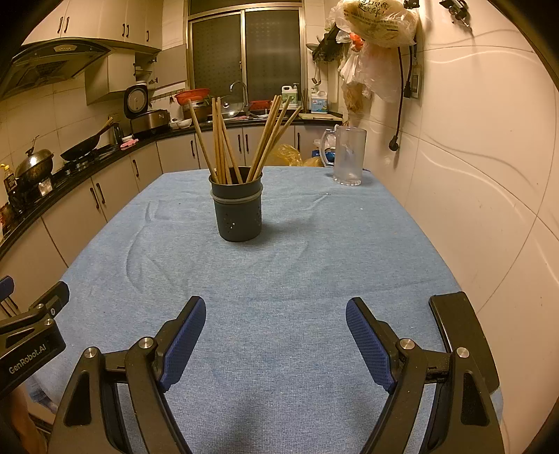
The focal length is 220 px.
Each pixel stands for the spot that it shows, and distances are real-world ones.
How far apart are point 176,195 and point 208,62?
1929mm

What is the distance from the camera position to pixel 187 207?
0.446 meters

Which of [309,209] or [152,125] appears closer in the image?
[309,209]

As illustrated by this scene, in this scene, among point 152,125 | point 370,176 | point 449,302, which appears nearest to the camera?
point 449,302

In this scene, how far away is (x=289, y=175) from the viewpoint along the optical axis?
0.585 m

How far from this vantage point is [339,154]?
508 millimetres

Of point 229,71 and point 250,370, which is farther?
point 229,71

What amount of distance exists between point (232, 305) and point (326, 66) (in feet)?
6.643

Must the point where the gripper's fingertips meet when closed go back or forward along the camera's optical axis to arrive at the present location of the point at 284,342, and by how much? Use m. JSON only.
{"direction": "forward", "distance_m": 0.076}

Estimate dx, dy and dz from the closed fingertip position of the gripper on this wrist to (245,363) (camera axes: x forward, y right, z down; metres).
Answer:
(0.056, -0.031, 0.084)

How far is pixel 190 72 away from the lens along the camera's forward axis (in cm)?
149.4

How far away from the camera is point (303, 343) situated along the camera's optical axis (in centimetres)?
20.3

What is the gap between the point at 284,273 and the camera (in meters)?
0.287

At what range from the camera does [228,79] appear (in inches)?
62.82

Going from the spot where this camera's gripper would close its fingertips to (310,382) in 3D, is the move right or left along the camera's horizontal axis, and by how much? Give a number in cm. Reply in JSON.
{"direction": "right", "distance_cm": 3.1}

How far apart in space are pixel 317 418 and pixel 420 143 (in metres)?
0.699

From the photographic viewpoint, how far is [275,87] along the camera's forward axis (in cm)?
166.3

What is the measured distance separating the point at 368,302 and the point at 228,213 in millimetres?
230

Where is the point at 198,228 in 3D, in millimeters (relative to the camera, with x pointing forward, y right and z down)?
(375, -140, -22)

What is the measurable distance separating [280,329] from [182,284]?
147 mm

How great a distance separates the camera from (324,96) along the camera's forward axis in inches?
58.85

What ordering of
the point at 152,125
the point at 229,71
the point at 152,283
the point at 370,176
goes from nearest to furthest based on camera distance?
the point at 152,283
the point at 370,176
the point at 152,125
the point at 229,71

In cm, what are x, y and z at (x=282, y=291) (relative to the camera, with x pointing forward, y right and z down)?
(26.1, 0.9, 6.3)

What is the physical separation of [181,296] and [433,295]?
1.099ft

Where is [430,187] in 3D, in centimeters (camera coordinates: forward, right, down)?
(47.6, 43.6, -15.1)

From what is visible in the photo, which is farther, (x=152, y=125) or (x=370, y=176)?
(x=152, y=125)

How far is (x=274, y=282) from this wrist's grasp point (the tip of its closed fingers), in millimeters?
145
